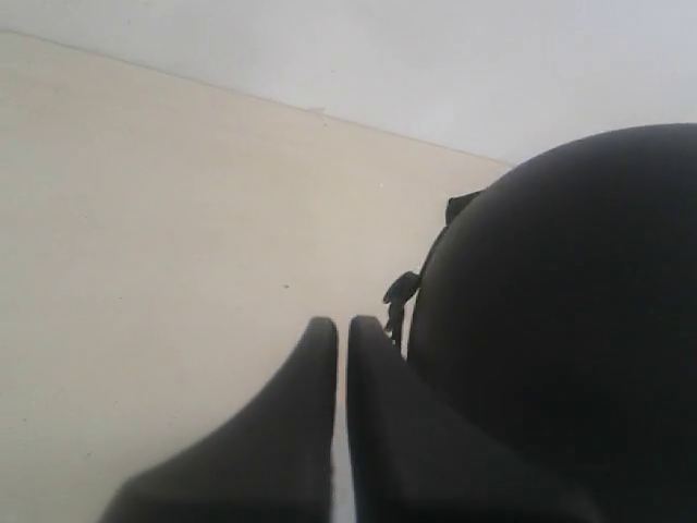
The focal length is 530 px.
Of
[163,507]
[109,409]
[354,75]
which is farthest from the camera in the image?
[354,75]

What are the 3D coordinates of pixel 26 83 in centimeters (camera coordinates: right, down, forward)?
(-28.0, -13.5, 47.6)

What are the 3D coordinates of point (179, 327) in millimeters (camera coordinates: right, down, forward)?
(-134, 73, 432)

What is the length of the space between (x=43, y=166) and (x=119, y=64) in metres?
0.153

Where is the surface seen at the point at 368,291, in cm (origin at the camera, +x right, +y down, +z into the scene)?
(2.4, 5.7, 56.0)

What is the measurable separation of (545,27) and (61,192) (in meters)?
0.519

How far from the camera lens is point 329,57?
589 millimetres

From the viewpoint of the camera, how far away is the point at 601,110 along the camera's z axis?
0.756 metres

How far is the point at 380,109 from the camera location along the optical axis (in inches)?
26.87

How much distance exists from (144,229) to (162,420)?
0.161m

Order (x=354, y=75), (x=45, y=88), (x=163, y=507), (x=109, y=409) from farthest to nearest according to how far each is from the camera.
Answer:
(x=354, y=75) > (x=45, y=88) > (x=109, y=409) > (x=163, y=507)

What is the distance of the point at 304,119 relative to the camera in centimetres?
65.4

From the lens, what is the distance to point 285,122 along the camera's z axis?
63.2cm

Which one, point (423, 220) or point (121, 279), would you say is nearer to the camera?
point (121, 279)

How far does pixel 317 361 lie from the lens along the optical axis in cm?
9.3

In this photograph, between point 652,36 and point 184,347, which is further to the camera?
point 652,36

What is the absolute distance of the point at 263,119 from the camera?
0.615 metres

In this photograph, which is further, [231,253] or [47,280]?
[231,253]

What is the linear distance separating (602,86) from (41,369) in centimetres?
70.2

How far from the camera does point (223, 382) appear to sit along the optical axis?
42.7cm

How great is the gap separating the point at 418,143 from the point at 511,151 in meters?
0.164

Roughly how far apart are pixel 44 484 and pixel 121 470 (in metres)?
0.045

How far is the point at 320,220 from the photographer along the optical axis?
1.895 ft
